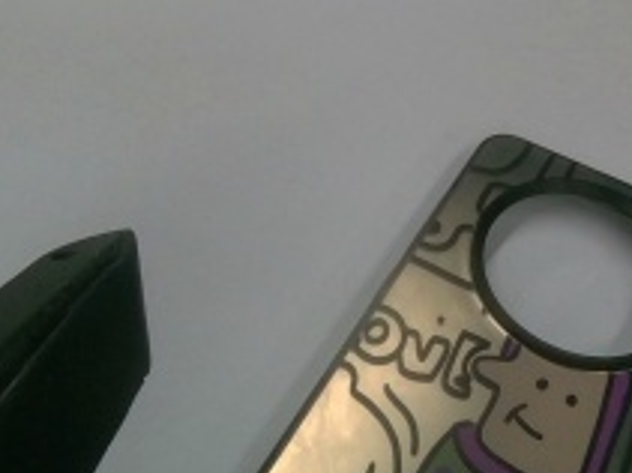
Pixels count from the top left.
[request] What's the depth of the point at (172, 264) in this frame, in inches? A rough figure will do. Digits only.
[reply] 7
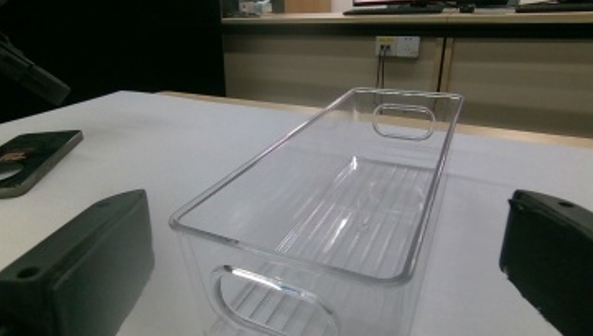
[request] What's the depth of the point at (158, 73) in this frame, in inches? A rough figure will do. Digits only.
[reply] 61
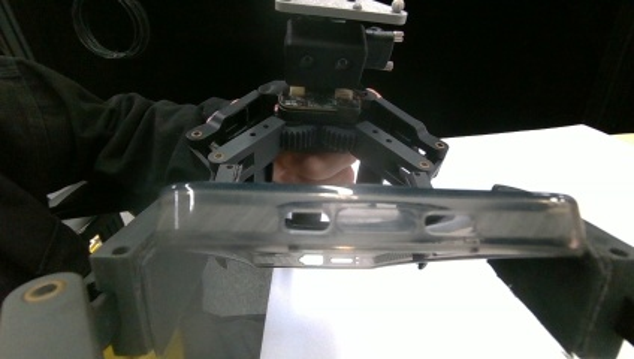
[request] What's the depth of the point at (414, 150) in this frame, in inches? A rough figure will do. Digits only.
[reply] 7
